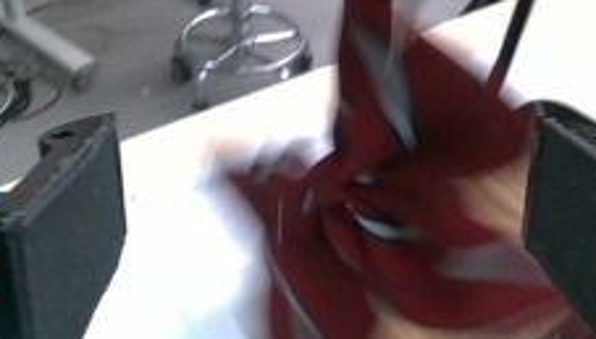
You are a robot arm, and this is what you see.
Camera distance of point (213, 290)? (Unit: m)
Around 0.265m.
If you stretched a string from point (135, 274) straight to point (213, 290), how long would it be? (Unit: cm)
Best guess: 3.9cm.
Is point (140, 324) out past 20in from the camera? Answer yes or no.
no
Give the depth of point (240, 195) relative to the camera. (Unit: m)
0.306m.
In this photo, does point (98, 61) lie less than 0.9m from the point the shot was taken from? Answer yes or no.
no
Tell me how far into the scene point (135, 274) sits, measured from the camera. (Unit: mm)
That's 269mm.
